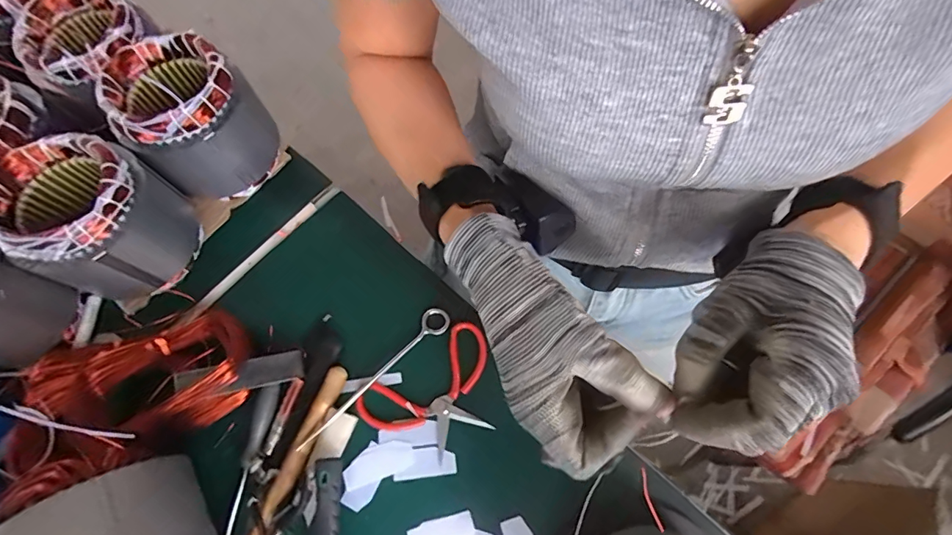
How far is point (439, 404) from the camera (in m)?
0.540
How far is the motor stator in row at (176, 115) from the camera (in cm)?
60.0
